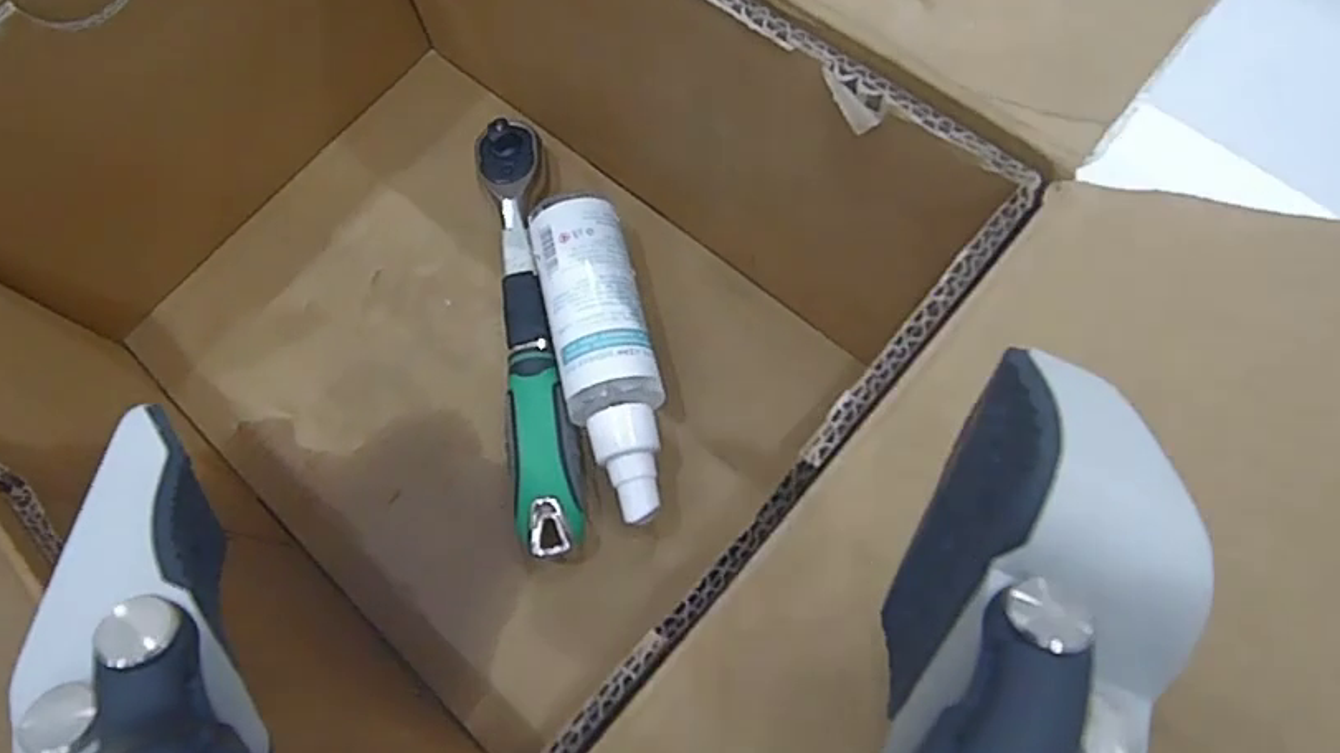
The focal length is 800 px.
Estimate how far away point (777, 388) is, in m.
0.334
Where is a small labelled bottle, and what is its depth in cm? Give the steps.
Pixel: (577, 241)
Edges: (565, 196), (646, 520)
Apparent span = √((646 − 565)² + (520 − 196)²) = 334 px
True span ≈ 13.1 cm
Distance = focal length × true span ÷ apparent span = 800 × 13.1 ÷ 334 = 31.4 cm
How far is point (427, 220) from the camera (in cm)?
38.7
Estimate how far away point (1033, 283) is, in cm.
17.6
